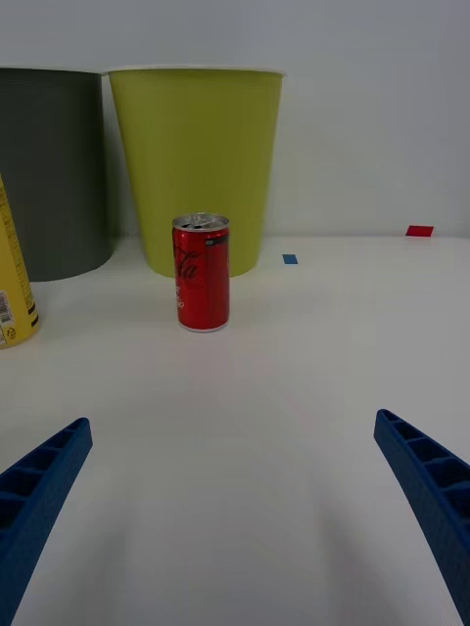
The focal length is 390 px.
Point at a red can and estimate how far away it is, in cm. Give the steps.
Pixel: (202, 273)
Edge pixels: (200, 213), (202, 330)
Span in pixels = sqrt((202 - 200)^2 + (330 - 213)^2) = 117 px
Actual span: about 11.2 cm
Distance = focal length * actual span / span in pixels = 390 * 11.2 / 117 = 37.3 cm
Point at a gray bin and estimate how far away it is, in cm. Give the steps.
Pixel: (55, 176)
Edge pixels: (45, 70), (63, 279)
Span in pixels = sqrt((63 - 45)^2 + (279 - 70)^2) = 210 px
Actual span: about 22.4 cm
Distance = focal length * actual span / span in pixels = 390 * 22.4 / 210 = 41.6 cm
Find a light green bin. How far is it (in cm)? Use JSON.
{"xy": [195, 165], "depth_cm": 40.4}
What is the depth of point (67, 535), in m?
0.201
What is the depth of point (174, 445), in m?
0.255
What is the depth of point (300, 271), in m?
0.514
